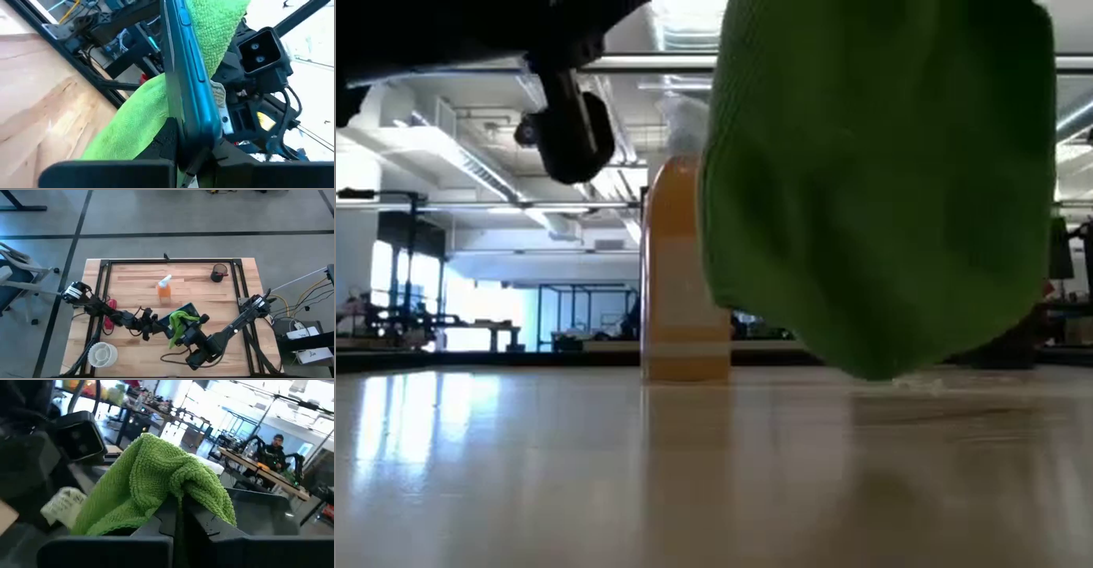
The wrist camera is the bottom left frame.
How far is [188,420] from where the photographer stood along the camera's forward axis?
13.577 ft

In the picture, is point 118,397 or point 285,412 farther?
point 285,412

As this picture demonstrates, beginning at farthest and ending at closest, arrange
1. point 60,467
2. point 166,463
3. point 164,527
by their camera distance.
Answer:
point 60,467 > point 166,463 > point 164,527

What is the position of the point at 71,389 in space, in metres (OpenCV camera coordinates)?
(-0.881, -0.778, 1.565)

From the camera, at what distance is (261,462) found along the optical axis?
7.607ft

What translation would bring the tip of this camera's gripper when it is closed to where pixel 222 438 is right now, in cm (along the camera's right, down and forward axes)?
(131.0, -83.5, 385.6)

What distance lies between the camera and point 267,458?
7.641ft

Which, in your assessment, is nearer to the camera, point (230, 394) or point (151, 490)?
point (151, 490)

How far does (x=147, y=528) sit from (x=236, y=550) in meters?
0.034

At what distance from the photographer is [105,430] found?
11.362 ft

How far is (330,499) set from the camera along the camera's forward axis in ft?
7.245

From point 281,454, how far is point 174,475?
9.598 feet

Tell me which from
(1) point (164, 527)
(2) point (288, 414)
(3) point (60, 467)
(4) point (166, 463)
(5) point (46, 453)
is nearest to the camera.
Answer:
(1) point (164, 527)

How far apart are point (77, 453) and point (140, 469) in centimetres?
13.8

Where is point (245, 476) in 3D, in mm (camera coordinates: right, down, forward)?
(1135, 54, 2416)

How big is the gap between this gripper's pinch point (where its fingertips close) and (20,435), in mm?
146

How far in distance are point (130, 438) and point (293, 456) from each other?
9.624ft

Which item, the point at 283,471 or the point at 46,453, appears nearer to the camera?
the point at 46,453

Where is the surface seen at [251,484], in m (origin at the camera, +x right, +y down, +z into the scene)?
(1.152, 0.150, 2.285)

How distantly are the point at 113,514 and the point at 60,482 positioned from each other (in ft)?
0.348

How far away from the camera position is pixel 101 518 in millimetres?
101

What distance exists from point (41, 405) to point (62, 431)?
0.180ft

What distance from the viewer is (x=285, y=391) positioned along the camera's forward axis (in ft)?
11.421

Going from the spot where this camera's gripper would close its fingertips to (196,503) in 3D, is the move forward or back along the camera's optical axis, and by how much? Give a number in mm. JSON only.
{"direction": "back", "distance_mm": 22}

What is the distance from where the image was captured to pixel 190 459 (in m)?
0.095

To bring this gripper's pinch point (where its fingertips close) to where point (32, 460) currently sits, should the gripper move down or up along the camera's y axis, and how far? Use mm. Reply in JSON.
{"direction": "up", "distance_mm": 29}

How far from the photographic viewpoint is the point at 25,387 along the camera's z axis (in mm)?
190
